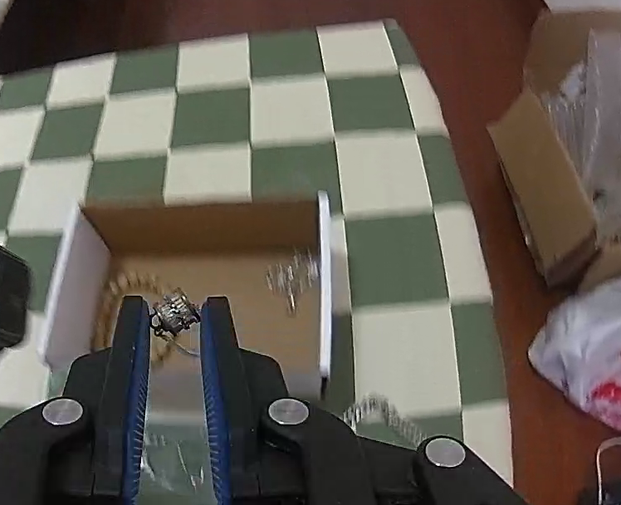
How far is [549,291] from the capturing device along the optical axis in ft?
2.799

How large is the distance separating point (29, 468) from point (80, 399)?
2.1 centimetres

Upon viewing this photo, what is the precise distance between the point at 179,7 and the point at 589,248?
115.9cm

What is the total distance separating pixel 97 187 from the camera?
0.433m

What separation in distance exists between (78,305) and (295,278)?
16.1cm

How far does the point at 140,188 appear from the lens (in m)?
0.431

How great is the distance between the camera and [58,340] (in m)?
0.308

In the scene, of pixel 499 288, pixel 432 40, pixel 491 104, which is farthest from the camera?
pixel 432 40

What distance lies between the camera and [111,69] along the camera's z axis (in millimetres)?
507

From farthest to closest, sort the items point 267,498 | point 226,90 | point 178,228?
point 226,90 > point 178,228 > point 267,498

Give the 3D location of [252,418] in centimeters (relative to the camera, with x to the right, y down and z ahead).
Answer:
(-0.9, 2.8, 8.3)

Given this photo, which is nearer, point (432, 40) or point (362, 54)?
point (362, 54)

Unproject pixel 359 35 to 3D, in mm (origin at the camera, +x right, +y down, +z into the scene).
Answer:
(61, -227, 514)

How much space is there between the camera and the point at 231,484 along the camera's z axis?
0.071 meters

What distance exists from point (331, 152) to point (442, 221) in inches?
4.50

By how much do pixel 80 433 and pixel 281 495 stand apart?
3.2 cm

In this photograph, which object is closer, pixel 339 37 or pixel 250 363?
pixel 250 363

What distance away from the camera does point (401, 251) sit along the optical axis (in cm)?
39.9

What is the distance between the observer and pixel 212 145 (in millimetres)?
451

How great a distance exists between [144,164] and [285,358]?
0.221 meters

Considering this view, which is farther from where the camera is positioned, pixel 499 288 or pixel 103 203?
pixel 499 288

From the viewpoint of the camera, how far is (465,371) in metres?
0.355

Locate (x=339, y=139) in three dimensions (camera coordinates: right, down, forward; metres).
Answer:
(0.028, -0.099, 0.449)
